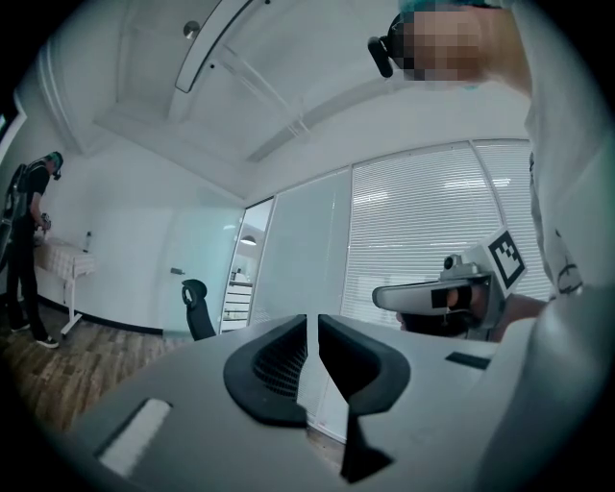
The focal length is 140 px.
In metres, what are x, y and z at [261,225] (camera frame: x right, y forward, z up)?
(-0.852, 2.502, 0.341)

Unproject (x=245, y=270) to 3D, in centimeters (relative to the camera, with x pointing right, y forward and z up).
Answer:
(-122.3, 261.2, -49.7)

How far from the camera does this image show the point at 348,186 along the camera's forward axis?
1.271 metres

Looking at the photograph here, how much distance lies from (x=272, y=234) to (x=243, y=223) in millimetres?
1111

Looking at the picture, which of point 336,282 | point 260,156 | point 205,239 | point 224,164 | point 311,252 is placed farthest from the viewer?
point 260,156

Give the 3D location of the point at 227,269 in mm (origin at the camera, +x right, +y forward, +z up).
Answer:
(-1409, 2272, -430)

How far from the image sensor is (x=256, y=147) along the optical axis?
241.1 centimetres

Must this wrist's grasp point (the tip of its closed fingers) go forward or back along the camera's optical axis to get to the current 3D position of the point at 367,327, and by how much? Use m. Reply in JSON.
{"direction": "back", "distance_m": 0.030}

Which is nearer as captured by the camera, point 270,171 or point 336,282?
point 336,282

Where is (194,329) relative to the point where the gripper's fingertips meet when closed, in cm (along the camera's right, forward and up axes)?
(-64.8, 50.5, -41.9)

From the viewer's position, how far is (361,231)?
3.531 feet

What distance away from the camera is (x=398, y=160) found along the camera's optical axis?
1030 mm

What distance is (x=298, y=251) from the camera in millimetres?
1418

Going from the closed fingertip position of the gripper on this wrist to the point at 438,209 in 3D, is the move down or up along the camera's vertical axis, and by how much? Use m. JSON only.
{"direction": "up", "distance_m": 0.283}

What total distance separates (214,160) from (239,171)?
524mm

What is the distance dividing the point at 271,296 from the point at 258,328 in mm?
1519

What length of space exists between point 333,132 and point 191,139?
2387mm

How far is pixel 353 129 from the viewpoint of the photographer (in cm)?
141.8

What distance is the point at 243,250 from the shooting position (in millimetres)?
2563

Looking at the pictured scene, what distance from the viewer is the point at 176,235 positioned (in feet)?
5.451

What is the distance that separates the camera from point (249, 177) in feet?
8.907

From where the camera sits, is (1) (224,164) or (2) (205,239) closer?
(2) (205,239)

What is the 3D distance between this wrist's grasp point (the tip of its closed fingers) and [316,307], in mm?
1104

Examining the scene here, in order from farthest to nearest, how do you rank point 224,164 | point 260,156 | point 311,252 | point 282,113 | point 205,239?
point 260,156 > point 224,164 > point 205,239 > point 282,113 > point 311,252

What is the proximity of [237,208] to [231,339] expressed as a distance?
2.809 meters

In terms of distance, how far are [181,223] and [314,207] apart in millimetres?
1964

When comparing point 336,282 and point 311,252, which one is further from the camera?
point 311,252
